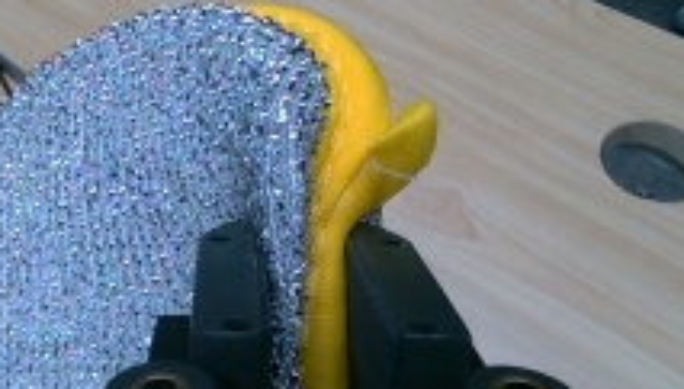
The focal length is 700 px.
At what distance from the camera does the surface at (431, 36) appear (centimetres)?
I'd say 41.4 centimetres.

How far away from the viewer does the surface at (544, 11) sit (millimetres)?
It's roughly 426 millimetres from the lens.

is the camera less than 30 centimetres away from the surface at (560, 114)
no

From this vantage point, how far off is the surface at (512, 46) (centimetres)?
Approximately 41.0 centimetres.

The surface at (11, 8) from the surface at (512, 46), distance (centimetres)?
Approximately 30.5 centimetres.

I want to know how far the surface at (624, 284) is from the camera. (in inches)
That's 12.8 inches.

